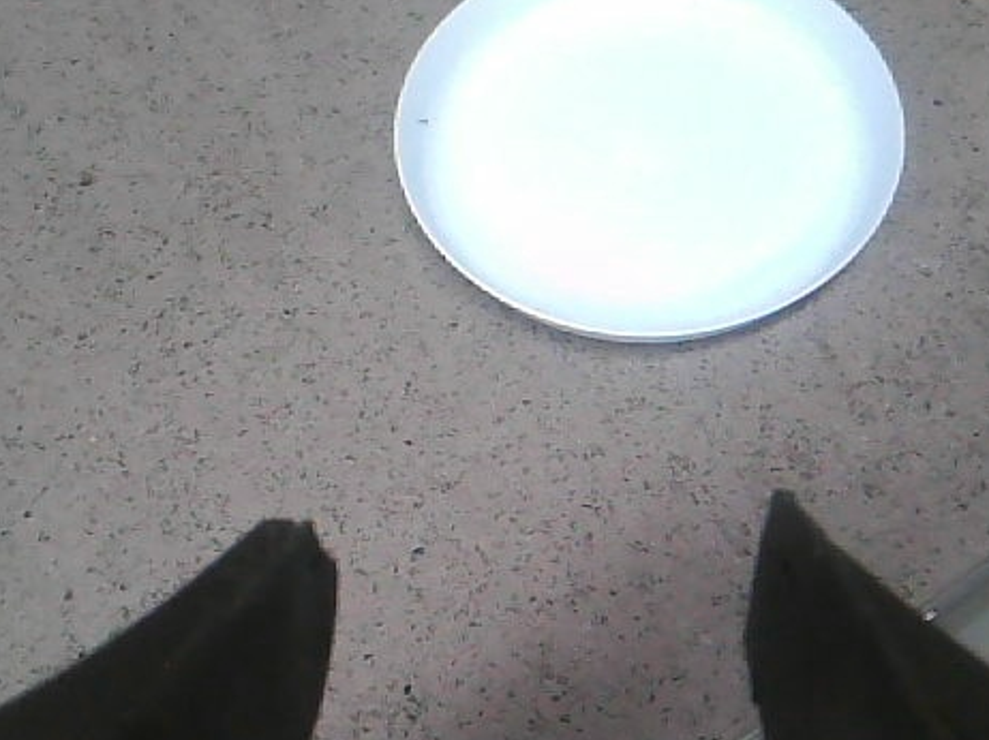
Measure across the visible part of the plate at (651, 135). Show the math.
Real span: about 18.3 cm
Edge pixels: (392, 141), (904, 141)
Span in the image = 904 - 392 = 512 px
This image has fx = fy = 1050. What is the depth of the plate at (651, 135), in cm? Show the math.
Distance from the camera = focal length * real span / span in the image = 1050 * 18.3 / 512 = 37.5 cm
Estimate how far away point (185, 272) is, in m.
0.38
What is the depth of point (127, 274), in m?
0.38
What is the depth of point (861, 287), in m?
0.37
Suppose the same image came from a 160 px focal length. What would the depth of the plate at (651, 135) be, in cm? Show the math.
Distance from the camera = focal length * real span / span in the image = 160 * 18.3 / 512 = 5.7 cm
